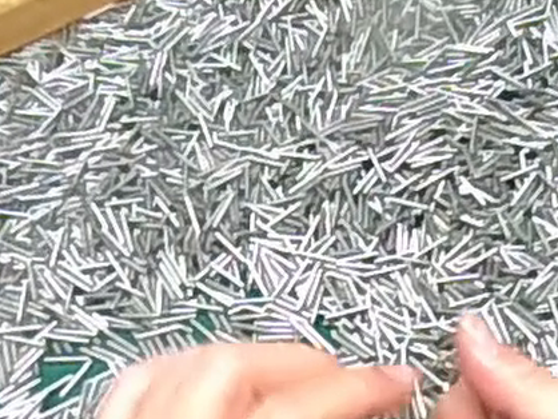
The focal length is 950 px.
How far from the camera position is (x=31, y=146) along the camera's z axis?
16.90 inches

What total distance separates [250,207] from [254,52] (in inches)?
3.25

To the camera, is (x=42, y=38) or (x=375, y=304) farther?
(x=42, y=38)

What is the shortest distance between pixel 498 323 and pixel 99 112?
0.20m

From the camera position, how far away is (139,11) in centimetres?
47.2

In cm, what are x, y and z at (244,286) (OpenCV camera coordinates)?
(-1.4, 3.1, 38.2)

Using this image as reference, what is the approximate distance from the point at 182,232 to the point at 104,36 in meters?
0.13

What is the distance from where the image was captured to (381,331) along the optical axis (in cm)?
36.1

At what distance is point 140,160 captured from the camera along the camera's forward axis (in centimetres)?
41.4

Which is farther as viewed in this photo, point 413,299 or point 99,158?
point 99,158

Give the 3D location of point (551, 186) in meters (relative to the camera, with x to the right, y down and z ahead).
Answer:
(0.110, -0.009, 0.380)

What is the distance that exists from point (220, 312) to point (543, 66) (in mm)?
177

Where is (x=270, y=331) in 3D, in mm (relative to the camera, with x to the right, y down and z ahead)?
(-3, 47, 369)

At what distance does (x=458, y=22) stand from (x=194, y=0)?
13.1 centimetres

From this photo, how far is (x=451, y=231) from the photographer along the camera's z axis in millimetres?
375

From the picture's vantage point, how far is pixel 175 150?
1.361 ft

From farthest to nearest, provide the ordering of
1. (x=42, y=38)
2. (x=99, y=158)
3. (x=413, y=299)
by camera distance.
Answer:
(x=42, y=38)
(x=99, y=158)
(x=413, y=299)

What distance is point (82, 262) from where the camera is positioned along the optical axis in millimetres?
388

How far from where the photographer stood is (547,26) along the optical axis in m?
0.42

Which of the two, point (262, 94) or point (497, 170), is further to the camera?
point (262, 94)

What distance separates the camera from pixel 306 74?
0.43 meters

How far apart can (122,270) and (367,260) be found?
0.324 ft

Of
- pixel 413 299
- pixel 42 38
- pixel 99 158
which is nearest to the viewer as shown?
pixel 413 299
